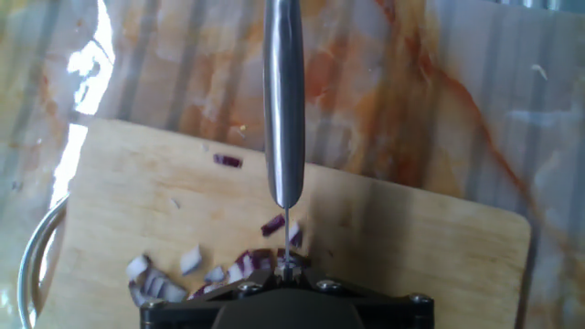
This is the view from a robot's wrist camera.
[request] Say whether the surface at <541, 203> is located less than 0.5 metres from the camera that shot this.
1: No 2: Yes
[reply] 2: Yes
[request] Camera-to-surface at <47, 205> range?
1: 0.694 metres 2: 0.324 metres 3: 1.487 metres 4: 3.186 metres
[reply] 2: 0.324 metres
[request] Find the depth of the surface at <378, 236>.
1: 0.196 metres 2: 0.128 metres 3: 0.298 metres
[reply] 3: 0.298 metres
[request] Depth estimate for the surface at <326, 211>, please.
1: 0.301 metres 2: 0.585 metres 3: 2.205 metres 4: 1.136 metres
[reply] 1: 0.301 metres
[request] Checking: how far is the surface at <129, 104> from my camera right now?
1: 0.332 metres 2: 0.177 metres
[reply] 1: 0.332 metres
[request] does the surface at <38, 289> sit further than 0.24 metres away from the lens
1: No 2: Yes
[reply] 2: Yes
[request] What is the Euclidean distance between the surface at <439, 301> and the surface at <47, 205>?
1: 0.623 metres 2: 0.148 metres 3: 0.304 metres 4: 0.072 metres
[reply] 3: 0.304 metres
